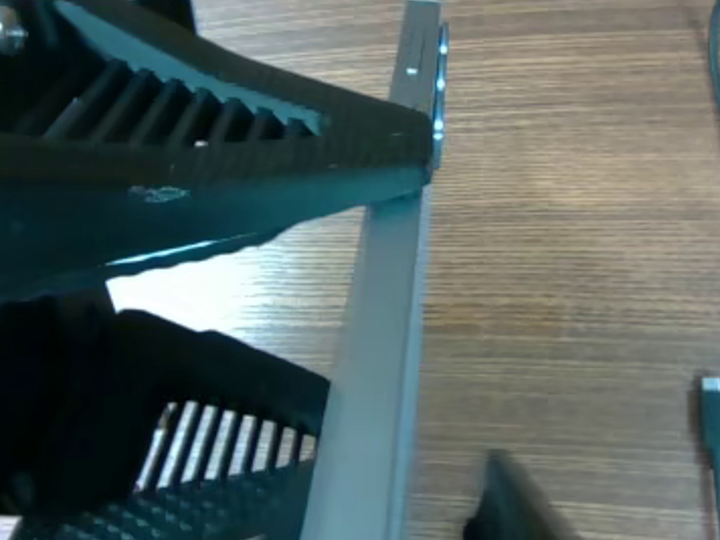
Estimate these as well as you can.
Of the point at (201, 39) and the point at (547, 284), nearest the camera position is the point at (201, 39).
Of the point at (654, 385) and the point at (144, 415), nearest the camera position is the point at (144, 415).
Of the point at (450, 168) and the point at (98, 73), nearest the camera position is the point at (98, 73).
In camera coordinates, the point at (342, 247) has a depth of three hundred forty-two millimetres.
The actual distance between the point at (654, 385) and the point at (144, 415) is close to two hundred thirty-seven millimetres.
